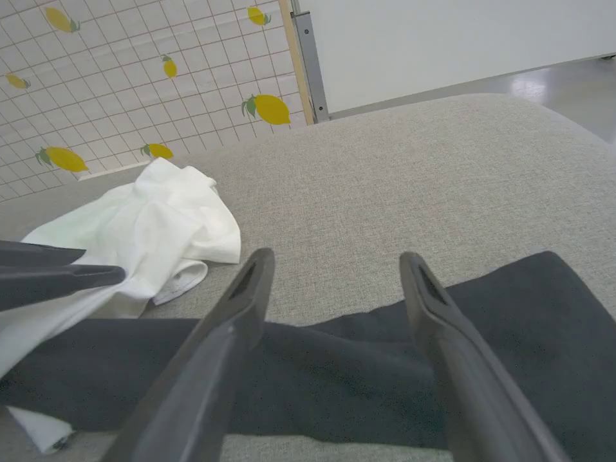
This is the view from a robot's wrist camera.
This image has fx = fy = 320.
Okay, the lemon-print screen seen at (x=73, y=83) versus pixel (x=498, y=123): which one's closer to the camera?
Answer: Pixel (x=498, y=123) is in front.
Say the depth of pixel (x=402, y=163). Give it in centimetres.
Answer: About 28.9 cm from the camera.
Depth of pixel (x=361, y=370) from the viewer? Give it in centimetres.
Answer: About 15.3 cm.
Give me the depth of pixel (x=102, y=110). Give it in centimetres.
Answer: Close to 82.9 cm.
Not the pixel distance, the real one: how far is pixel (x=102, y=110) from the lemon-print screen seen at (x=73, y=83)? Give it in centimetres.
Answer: I'd say 8.1 cm.
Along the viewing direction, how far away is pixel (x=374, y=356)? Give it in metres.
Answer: Roughly 0.156 m from the viewpoint.
